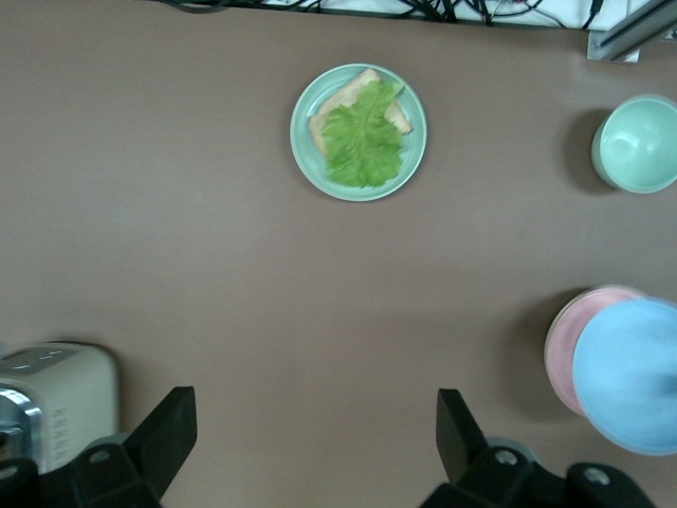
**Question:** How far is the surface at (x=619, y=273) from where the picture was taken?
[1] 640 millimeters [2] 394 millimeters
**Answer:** [1] 640 millimeters

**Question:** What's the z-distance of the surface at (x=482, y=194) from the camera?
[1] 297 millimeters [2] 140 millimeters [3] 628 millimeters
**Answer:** [3] 628 millimeters

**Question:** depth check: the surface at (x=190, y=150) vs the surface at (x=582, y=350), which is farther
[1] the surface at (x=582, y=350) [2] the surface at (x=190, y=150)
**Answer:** [2] the surface at (x=190, y=150)

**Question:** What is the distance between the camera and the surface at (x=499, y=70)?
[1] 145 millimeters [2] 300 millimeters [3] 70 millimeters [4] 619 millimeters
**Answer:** [4] 619 millimeters

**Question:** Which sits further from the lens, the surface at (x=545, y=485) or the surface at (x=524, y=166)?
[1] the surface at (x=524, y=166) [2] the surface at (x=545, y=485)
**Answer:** [1] the surface at (x=524, y=166)

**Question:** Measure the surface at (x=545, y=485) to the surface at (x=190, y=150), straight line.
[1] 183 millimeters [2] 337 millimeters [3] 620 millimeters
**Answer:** [3] 620 millimeters

